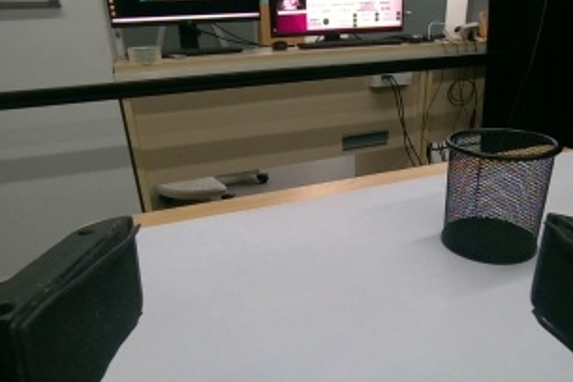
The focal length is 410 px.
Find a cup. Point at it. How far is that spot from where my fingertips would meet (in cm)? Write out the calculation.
Where the fingertips would meet: at (326, 232), depth ≈ 11.4 cm
Cup: at (500, 157), depth ≈ 31.2 cm
Ahead = object depth - fingertip depth = 31.2 - 11.4 = 19.8 cm
Right of the fingertips ≈ 15.1 cm
Down from the fingertips ≈ -4.4 cm
Distance = √(ahead² + right² + down²) = √(19.8² + 15.1² + (-4.4)²) = 25.3 cm
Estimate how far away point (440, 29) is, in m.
1.822
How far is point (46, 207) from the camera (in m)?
1.347
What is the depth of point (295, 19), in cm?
173.5
